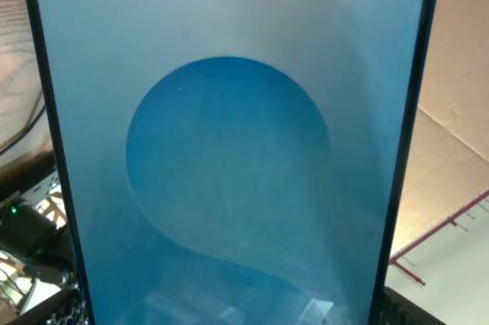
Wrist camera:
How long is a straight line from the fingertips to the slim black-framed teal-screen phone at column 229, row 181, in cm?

3.8

